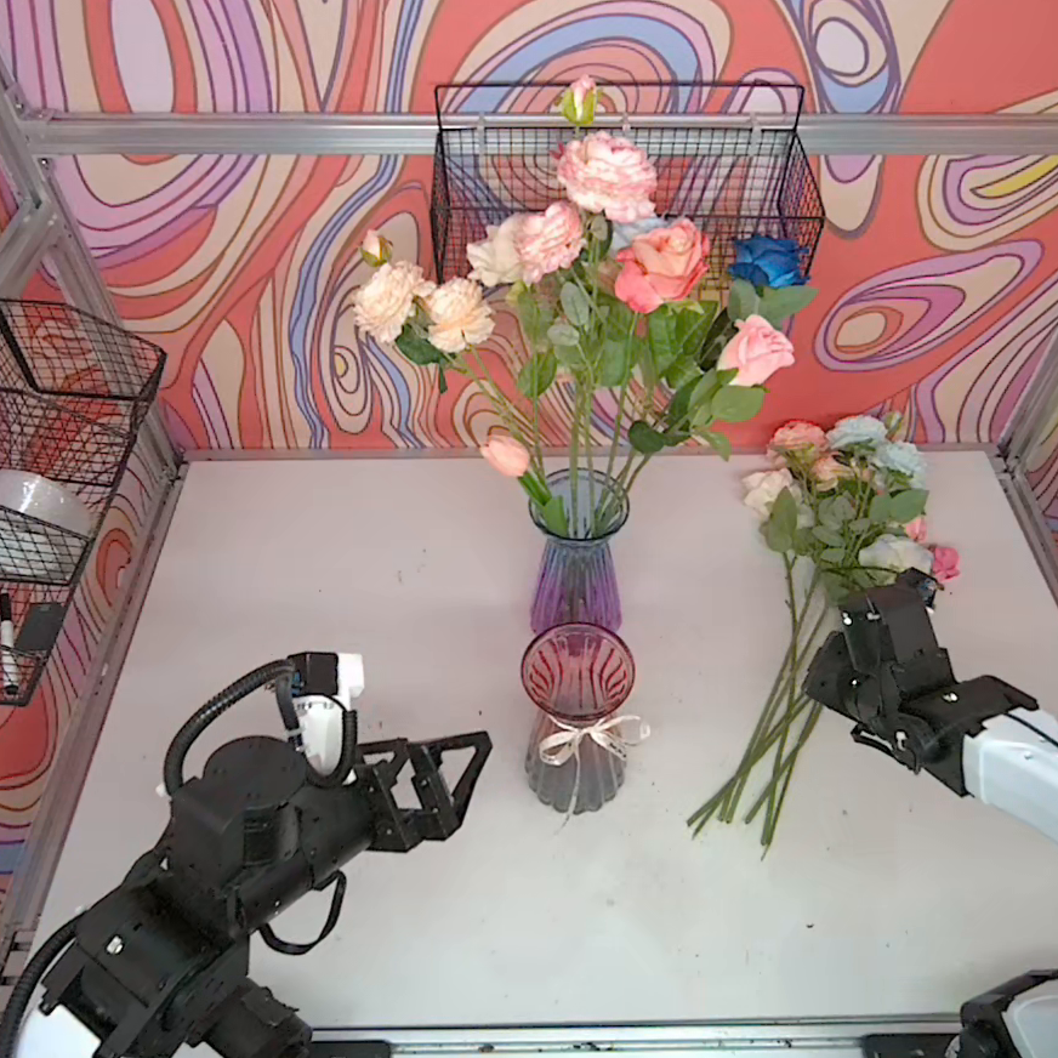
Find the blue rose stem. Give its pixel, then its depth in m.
(768, 278), 0.794 m
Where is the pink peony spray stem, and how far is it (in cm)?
(598, 177), 66.0 cm
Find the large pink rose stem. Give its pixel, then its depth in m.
(655, 279), 0.735 m
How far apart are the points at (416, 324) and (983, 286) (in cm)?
73.5
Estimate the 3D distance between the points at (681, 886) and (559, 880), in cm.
11.8
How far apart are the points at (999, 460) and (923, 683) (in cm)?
72.3
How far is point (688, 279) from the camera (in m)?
0.736
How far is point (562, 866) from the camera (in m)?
0.871
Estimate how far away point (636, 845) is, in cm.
88.8
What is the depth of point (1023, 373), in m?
1.204
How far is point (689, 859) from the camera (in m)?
0.878
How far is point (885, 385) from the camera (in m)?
1.213
